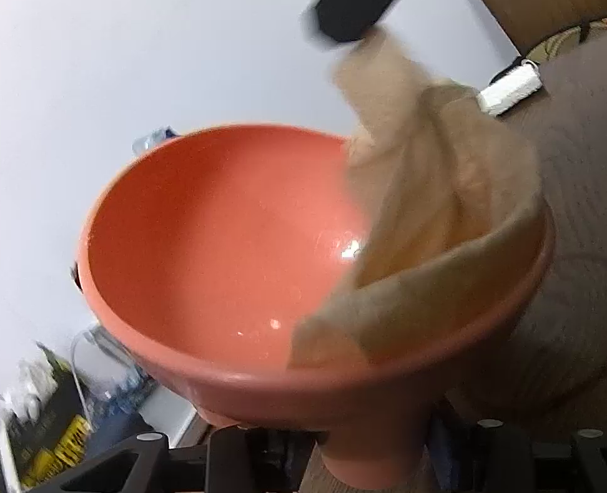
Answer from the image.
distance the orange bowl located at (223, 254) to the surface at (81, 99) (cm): 68
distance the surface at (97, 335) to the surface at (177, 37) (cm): 56
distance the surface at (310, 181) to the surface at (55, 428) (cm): 54
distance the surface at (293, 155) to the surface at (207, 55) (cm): 74
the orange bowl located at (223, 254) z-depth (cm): 19
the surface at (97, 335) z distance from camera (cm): 58
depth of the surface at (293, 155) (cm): 20
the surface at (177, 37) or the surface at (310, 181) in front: surface at (310, 181)
